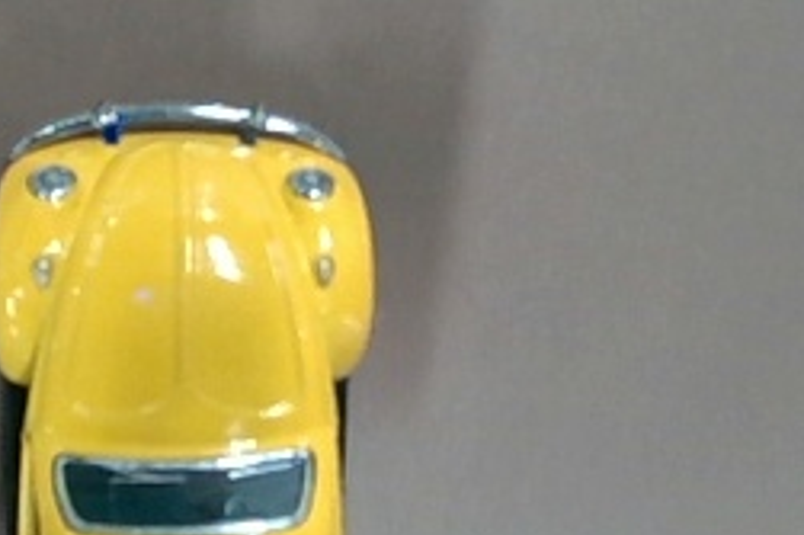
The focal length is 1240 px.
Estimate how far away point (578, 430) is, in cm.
18.0
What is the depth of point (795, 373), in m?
0.18
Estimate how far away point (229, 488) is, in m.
0.14
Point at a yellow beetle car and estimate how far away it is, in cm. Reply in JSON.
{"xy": [171, 520], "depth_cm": 14.1}
